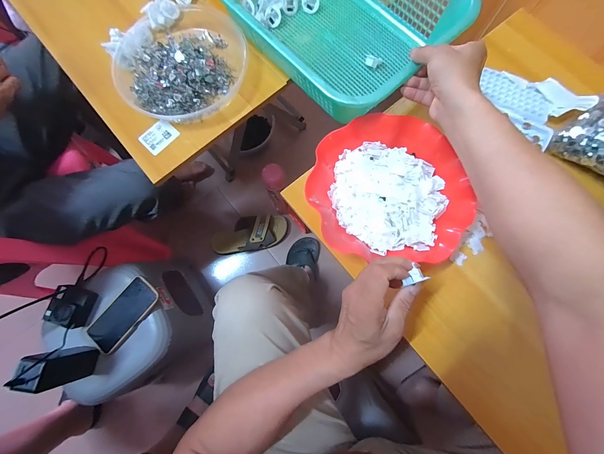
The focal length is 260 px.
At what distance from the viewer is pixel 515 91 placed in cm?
45.7

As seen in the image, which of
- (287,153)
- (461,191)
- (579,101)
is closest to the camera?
(461,191)

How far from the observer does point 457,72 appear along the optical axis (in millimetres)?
298

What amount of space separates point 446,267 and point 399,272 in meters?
0.174

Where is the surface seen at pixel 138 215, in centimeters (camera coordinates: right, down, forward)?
(-35.3, -2.4, 56.3)

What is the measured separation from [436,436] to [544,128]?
698 millimetres

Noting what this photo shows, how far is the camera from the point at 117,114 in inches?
19.61

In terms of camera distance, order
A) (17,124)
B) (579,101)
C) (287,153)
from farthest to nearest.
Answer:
(287,153) > (17,124) > (579,101)

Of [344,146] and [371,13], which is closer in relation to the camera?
[344,146]

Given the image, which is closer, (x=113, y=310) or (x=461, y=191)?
(x=461, y=191)

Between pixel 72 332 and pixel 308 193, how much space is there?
605 millimetres

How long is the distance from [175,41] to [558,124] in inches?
27.57

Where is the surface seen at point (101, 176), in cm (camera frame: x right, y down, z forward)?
(-39.8, -9.9, 51.6)

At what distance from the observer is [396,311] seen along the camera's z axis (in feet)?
0.945

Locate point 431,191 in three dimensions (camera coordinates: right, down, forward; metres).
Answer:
(0.193, -0.052, 0.389)

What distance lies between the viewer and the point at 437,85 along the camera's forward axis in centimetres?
31.7

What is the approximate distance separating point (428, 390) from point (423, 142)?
25.32 inches

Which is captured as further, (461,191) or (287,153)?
(287,153)

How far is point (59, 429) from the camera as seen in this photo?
64.7cm

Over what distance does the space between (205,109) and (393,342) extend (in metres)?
0.473

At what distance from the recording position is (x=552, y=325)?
0.722ft

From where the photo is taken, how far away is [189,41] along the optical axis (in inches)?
19.59

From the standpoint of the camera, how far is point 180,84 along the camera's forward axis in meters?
0.462
